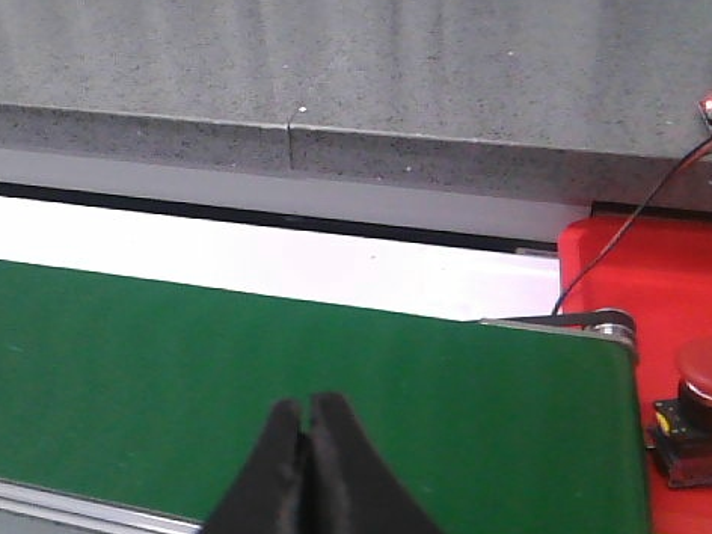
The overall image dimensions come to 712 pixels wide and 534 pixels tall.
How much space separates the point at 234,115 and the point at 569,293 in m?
0.27

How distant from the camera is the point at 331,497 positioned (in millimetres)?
85

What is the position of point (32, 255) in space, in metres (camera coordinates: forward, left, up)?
(0.579, 0.258, 0.009)

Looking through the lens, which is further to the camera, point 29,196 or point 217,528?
point 29,196

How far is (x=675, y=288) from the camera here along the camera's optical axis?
534 millimetres

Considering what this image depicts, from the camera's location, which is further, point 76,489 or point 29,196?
point 29,196

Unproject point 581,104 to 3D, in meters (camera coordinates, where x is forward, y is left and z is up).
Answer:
(0.558, -0.164, 0.119)

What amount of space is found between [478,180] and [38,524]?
1.160 ft

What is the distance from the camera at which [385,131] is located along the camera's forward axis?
529 millimetres

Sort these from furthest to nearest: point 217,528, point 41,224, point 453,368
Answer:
point 41,224, point 453,368, point 217,528

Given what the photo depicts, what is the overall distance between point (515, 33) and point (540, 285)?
262 mm

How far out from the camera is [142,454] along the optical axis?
33.5 centimetres

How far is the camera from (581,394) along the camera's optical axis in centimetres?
36.3

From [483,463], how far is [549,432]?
36 mm

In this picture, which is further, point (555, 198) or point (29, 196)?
point (29, 196)

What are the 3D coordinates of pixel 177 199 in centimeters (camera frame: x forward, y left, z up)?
(62.3, 15.2, 5.7)

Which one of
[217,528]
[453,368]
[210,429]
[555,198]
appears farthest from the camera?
[555,198]

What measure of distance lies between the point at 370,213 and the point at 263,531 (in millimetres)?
517

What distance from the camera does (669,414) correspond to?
15.38 inches

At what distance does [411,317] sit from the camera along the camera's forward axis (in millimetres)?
408

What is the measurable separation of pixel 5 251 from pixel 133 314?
9.25 inches

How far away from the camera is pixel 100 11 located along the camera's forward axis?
0.76 metres

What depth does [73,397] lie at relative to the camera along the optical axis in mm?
363
